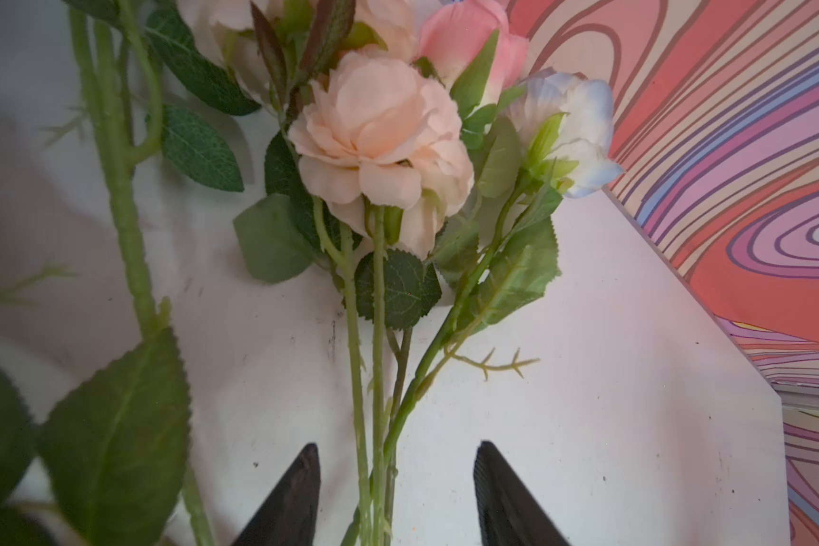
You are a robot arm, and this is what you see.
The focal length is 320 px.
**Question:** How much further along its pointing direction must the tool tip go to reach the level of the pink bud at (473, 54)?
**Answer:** Along where the gripper points, the separation between its tips and the pink bud at (473, 54) is 4.8 in.

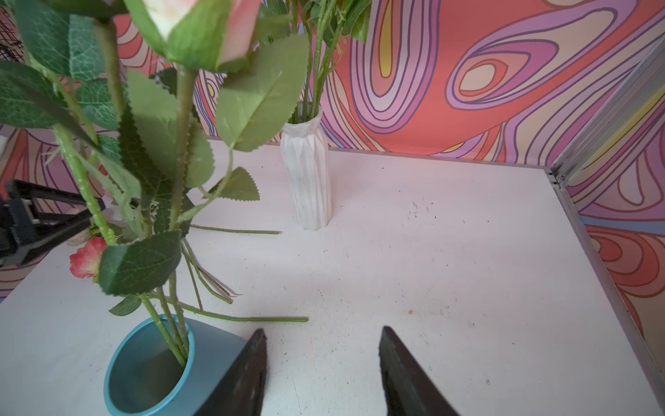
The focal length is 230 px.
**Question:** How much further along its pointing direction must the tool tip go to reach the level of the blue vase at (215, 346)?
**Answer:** Along where the gripper points, the separation between its tips and the blue vase at (215, 346) is 3.4 in.

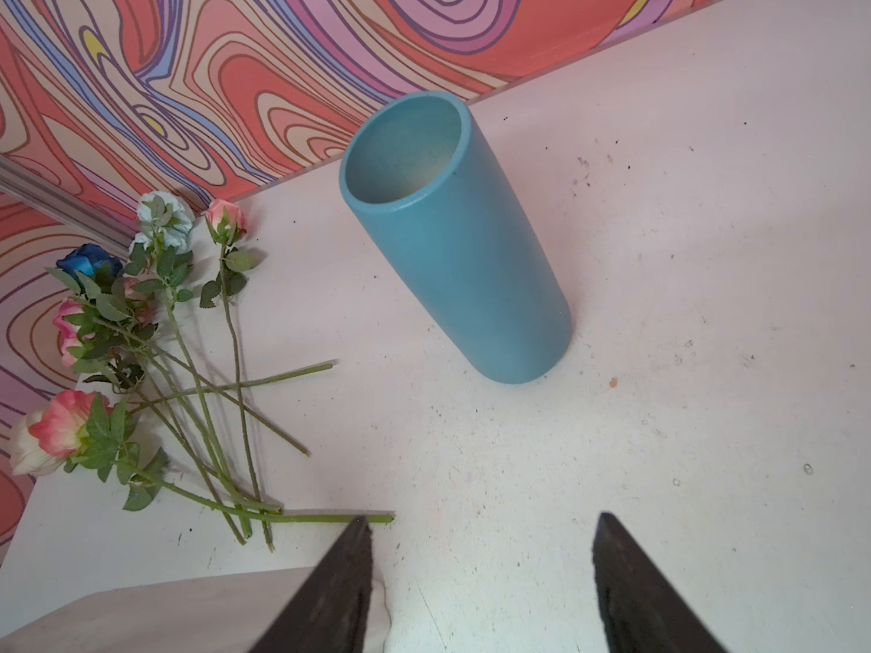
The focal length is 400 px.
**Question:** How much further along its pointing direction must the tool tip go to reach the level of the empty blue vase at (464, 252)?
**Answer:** Along where the gripper points, the separation between its tips and the empty blue vase at (464, 252) is 5.2 in.

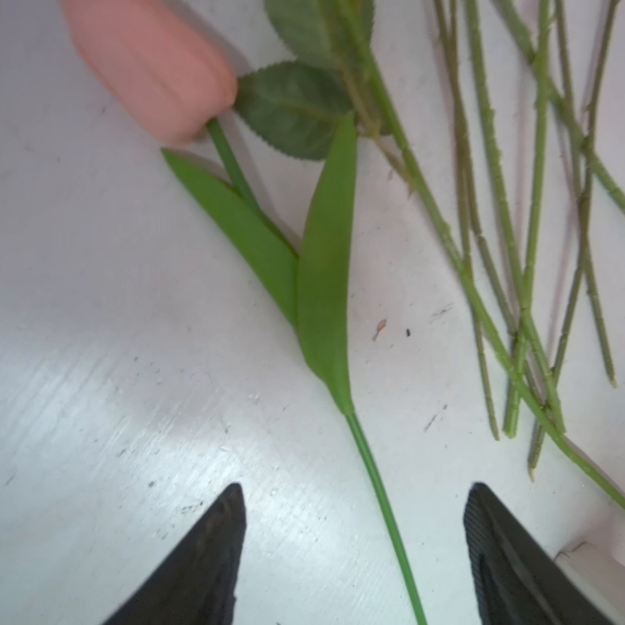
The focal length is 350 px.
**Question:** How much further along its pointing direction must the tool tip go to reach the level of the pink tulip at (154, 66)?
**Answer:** Along where the gripper points, the separation between its tips and the pink tulip at (154, 66) is 2.3 in.

